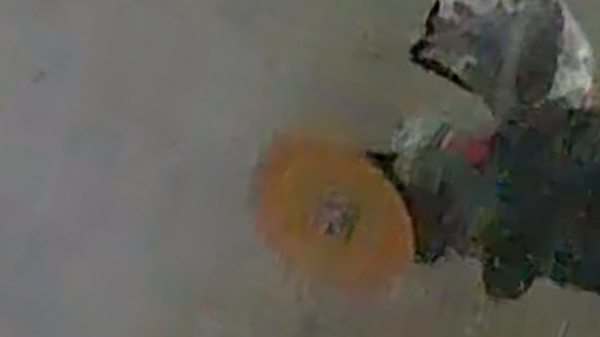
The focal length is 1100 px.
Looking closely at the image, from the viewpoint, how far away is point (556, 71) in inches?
39.58

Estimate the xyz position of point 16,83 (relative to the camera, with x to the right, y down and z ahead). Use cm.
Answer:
(-31.9, -9.6, 126.3)

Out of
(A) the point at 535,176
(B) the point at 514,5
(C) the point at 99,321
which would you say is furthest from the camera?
(C) the point at 99,321

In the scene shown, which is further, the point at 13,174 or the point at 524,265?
the point at 13,174

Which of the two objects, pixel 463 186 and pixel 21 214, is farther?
pixel 21 214

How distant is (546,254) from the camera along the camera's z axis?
1.997 feet

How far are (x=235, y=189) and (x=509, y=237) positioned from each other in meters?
0.760

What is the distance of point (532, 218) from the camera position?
23.83 inches

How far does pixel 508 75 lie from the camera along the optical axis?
39.63 inches

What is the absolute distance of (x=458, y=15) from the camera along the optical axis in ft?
3.245

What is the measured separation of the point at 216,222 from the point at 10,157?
0.811ft

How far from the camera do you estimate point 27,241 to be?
1.236 meters

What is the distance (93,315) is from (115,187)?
155mm

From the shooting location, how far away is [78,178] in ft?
4.175

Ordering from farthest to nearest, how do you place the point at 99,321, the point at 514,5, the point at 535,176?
the point at 99,321 → the point at 514,5 → the point at 535,176

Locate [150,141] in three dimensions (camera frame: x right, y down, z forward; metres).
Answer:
(-0.179, -0.033, 1.341)

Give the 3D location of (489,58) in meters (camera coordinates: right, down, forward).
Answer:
(0.172, -0.100, 0.990)

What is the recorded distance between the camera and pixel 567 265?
60.6cm

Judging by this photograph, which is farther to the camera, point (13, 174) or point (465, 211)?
point (13, 174)

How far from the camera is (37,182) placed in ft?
4.088

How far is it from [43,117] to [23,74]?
0.055m

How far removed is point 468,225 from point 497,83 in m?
0.423

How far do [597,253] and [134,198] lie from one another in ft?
2.598
